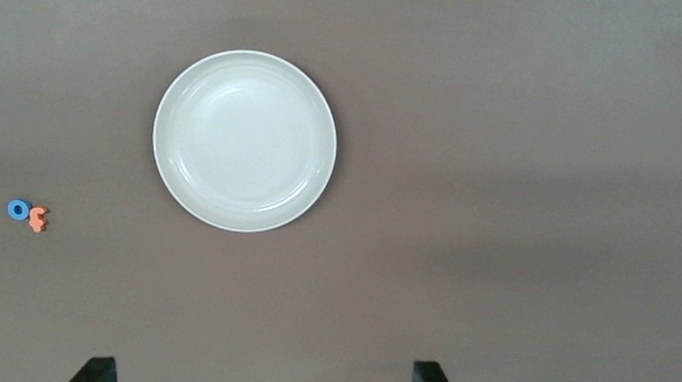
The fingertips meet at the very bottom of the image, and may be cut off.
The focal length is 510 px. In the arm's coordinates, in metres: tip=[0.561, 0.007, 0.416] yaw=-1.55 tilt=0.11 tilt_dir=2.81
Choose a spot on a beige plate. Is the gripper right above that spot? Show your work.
Beige plate: at (245, 142)
Going straight down, the gripper lands at: (303, 162)
Offset right in the image: about -0.065 m
Offset up in the image: about 0.022 m
Image right, in the arm's axes = (cos(yaw), sin(yaw)) = (cos(-1.55), sin(-1.55)) = (0.021, -1.000)
Image up, in the arm's axes = (-sin(yaw), cos(yaw)) = (1.000, 0.021)
Move = offset right * image right + offset up * image up = -0.065 * (0.021, -1.000) + 0.022 * (1.000, 0.021) = (0.021, 0.065) m
Target = tip + move = (0.561, 0.007) + (0.021, 0.065) = (0.582, 0.072) m
Distance to move = sqrt(0.021^2 + 0.065^2) = 0.068 m
Lined up (within 0.02 m)? 0.068 >= 0.02, so no
